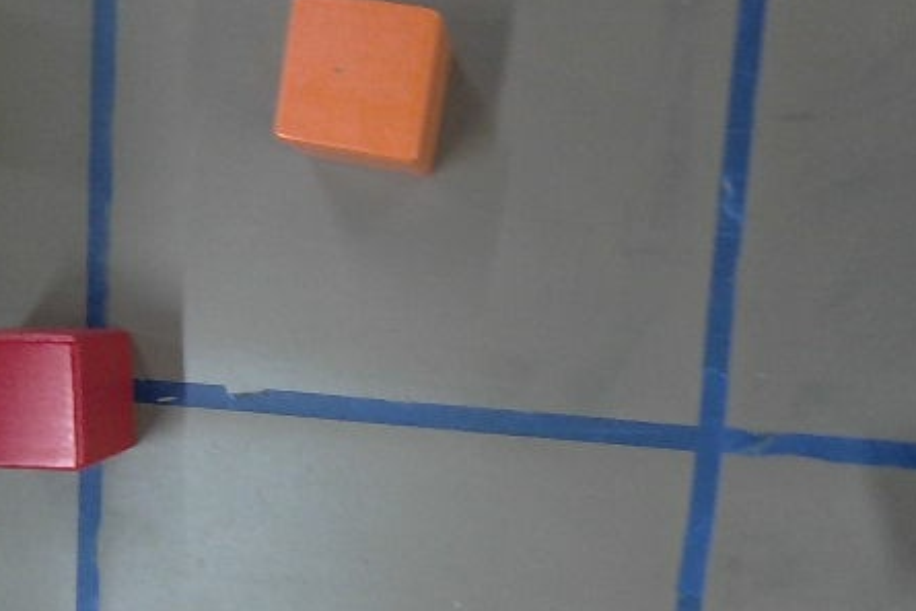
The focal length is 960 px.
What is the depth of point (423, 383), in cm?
36.0
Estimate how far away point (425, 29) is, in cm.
29.7
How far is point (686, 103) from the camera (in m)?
0.337
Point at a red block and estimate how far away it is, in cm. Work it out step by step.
Position in the image: (42, 398)
Opposite edges: (44, 332), (44, 468)
Apparent span = 468 - 332 = 136 px
Real span ~ 4.7 cm
Depth = focal length * real span / apparent span = 960 * 4.7 / 136 = 33.2 cm
